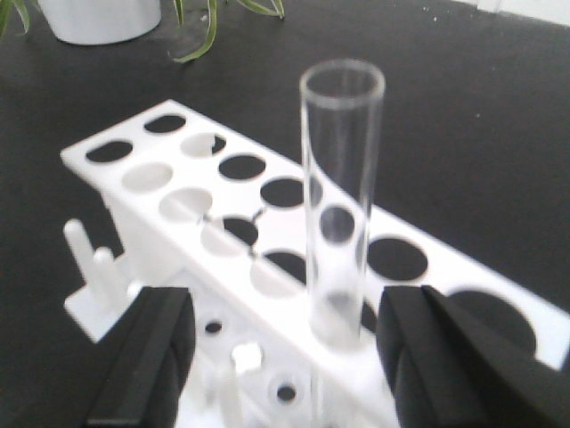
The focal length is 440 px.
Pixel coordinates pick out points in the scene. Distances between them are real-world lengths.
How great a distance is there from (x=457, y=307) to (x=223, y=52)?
1.732 ft

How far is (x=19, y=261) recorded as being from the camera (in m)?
0.31

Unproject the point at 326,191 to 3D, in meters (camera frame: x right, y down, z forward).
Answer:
(0.010, -0.002, 0.106)

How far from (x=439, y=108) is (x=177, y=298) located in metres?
0.41

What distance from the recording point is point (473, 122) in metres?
0.43

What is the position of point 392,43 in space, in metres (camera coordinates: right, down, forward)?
(0.142, -0.206, 0.581)

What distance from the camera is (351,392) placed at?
5.58 inches

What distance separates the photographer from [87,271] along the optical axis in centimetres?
23.9

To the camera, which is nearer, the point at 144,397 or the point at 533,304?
the point at 144,397

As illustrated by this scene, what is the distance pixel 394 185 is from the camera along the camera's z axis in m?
0.36

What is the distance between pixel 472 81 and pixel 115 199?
429mm

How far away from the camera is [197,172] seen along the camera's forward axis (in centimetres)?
22.0

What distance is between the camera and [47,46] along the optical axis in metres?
0.59

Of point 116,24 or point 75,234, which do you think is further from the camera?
point 116,24

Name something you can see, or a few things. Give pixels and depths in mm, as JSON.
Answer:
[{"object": "white holed rack", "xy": [223, 179], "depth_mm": 215}]

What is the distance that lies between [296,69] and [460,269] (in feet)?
1.32

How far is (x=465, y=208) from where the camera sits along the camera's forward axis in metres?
0.34

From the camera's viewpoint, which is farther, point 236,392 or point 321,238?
point 236,392
